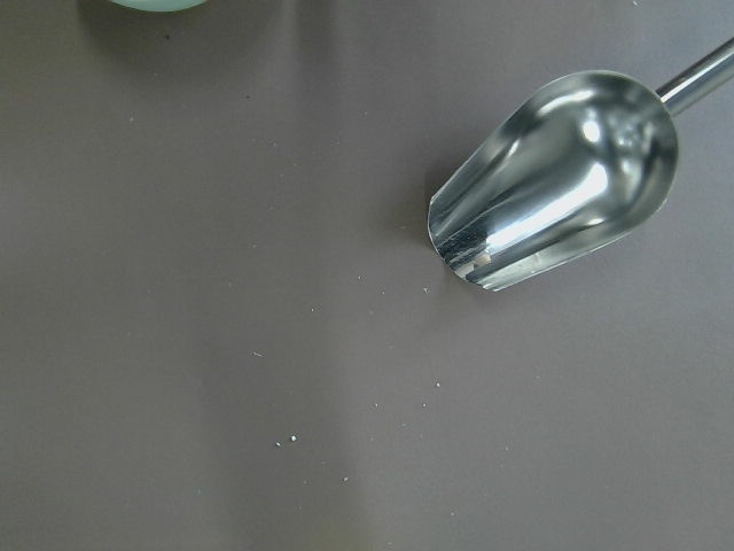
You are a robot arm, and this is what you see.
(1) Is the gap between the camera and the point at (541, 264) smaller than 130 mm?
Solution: No.
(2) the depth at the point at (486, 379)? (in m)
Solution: 0.348 m from the camera.
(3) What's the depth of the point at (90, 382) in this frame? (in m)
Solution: Approximately 0.354 m.
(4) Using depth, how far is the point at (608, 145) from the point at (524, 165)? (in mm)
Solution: It comes to 49 mm.
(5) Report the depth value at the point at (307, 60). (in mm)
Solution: It's 341 mm away.
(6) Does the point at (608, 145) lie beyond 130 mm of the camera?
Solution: Yes.
